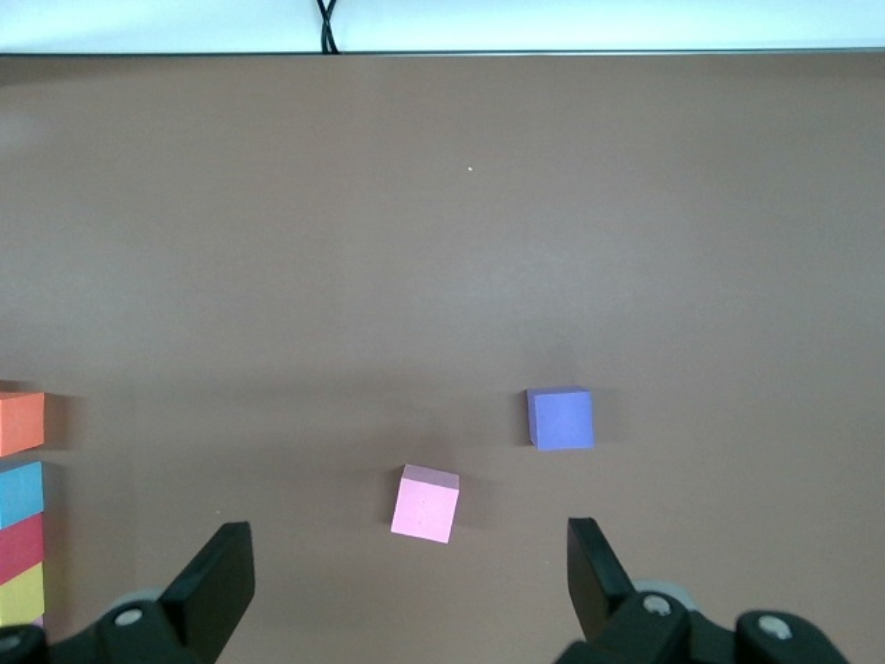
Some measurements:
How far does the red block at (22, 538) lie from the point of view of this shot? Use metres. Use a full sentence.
From where the picture was taken, the red block at (22, 538) is about 0.600 m away.
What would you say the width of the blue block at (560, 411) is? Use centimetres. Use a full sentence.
From the image, the width of the blue block at (560, 411) is estimated at 6.4 cm.
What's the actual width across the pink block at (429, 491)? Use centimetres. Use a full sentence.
The real-world width of the pink block at (429, 491) is close to 6.2 cm.
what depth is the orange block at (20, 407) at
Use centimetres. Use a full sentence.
The orange block at (20, 407) lies at roughly 59.2 cm from the camera.
